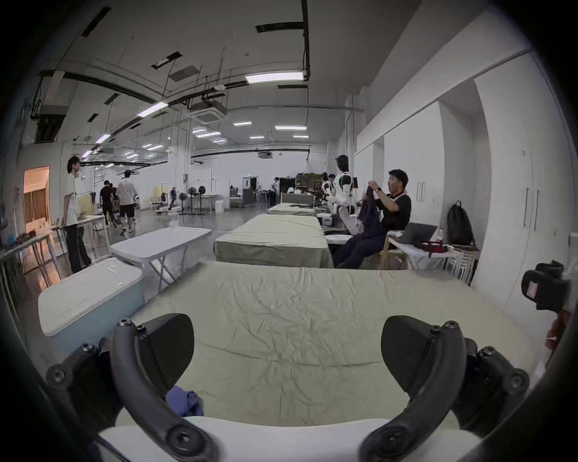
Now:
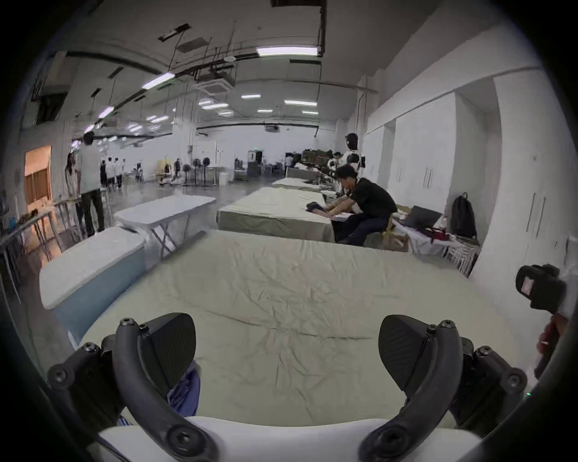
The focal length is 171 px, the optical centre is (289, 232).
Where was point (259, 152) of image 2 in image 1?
[253, 179]
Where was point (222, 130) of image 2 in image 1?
[216, 158]
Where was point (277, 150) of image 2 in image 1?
[270, 176]
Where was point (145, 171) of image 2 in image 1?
[142, 199]
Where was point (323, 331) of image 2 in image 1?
[325, 359]
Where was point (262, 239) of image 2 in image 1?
[260, 269]
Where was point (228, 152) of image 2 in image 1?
[223, 180]
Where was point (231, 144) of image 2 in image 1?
[225, 172]
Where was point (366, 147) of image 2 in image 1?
[357, 167]
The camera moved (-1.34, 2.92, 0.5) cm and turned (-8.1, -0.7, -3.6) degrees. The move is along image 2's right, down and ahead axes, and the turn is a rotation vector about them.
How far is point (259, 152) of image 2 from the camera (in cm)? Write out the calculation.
Same point in image 1: (253, 179)
Lens distortion: too large to triangulate
Estimated depth ~ 697.2 cm
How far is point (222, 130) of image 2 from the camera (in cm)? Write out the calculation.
Same point in image 1: (216, 158)
Lens distortion: too large to triangulate
Estimated depth ~ 667.1 cm
